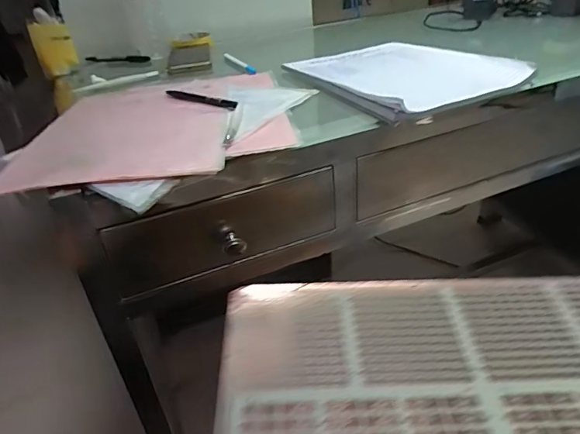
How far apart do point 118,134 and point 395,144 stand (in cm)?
31.3

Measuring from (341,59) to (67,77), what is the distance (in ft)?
1.514

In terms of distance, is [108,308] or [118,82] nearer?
[108,308]

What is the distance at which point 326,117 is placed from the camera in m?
0.512

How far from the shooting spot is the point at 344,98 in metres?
0.542

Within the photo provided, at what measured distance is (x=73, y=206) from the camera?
40.4cm

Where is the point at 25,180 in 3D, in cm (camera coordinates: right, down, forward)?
(-23.1, -3.1, 39.1)

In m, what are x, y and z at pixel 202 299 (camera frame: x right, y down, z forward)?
(-0.096, 0.091, 0.495)

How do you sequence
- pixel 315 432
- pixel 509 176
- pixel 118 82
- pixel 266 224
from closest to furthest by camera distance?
pixel 315 432 → pixel 266 224 → pixel 509 176 → pixel 118 82

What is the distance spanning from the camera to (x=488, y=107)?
544 millimetres

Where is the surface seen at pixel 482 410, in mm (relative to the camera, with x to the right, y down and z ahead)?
(137, 138, 320)

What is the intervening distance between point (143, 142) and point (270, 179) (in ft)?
0.457

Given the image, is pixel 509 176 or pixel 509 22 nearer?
pixel 509 176

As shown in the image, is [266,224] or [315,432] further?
[266,224]

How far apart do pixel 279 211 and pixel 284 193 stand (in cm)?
3.1

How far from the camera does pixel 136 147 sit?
460 mm

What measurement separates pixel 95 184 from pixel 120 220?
0.043 m

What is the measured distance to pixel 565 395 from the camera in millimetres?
327

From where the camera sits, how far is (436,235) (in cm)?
160.2

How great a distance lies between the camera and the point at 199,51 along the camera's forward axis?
871 millimetres

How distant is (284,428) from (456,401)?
0.126m

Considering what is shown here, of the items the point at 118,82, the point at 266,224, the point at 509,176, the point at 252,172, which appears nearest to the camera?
the point at 252,172

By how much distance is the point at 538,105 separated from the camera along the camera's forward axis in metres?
0.573
